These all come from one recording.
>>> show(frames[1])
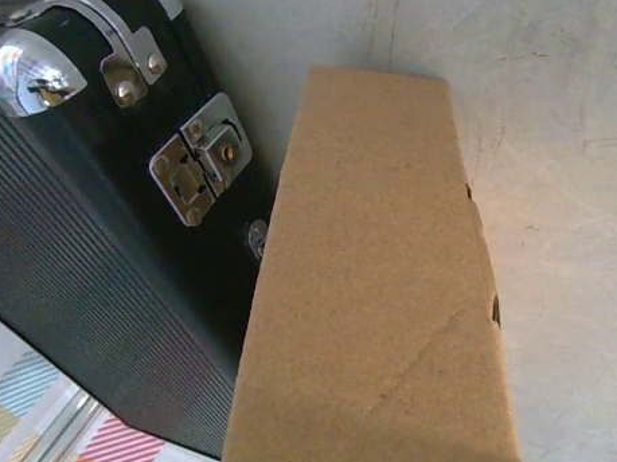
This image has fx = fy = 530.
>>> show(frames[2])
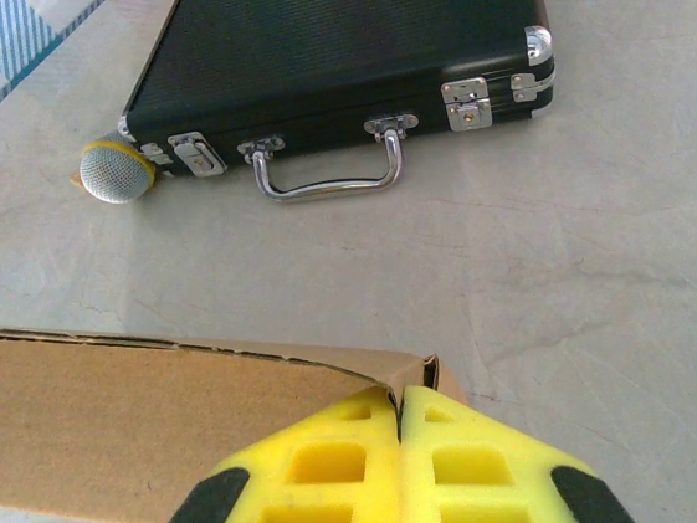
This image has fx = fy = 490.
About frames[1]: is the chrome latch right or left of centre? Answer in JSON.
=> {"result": "left"}
